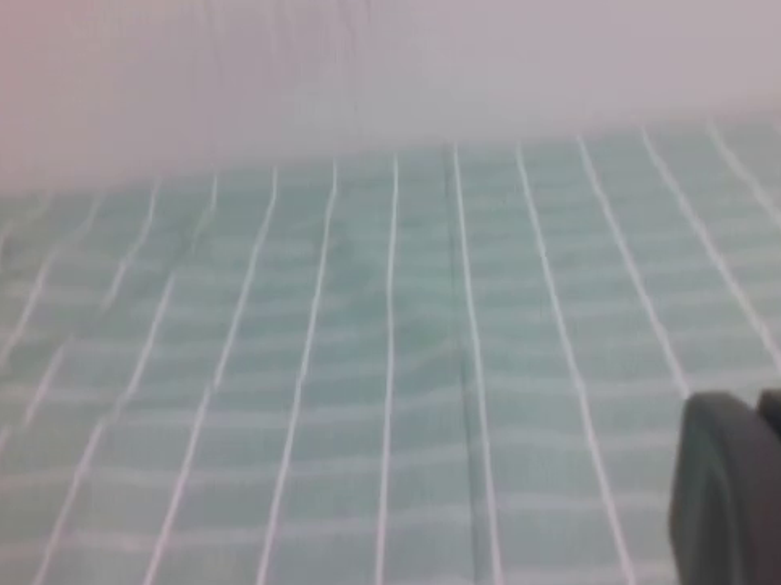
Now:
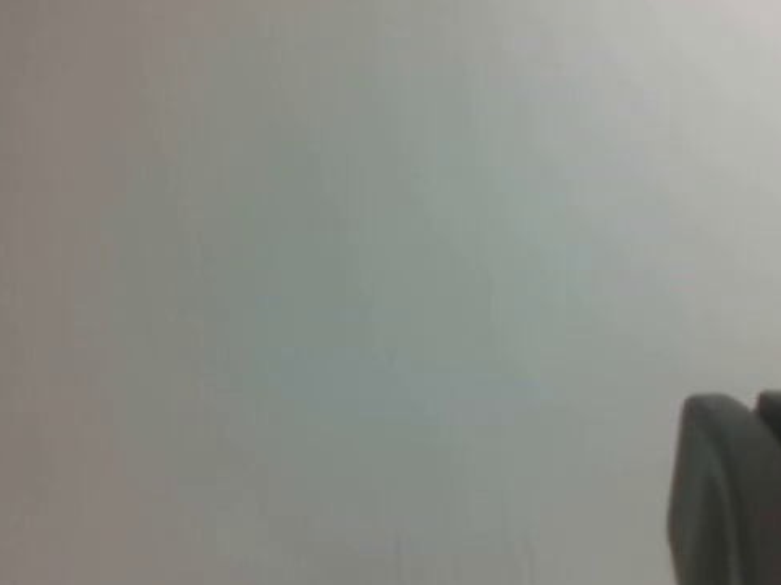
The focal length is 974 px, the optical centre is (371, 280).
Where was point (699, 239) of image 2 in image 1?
out of view
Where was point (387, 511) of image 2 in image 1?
out of view
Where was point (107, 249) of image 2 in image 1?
out of view
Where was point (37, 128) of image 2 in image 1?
out of view
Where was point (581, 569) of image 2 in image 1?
out of view
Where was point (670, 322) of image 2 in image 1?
out of view
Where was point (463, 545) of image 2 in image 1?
out of view
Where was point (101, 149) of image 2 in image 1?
out of view
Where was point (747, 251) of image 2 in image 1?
out of view
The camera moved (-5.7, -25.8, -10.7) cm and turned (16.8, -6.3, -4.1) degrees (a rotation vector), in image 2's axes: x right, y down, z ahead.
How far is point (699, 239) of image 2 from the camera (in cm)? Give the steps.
Match in image 1: out of view, so can't triangulate
Estimated depth ≈ 80.9 cm
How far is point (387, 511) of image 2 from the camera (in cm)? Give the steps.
Match in image 1: out of view, so can't triangulate
Estimated depth ≈ 87.3 cm
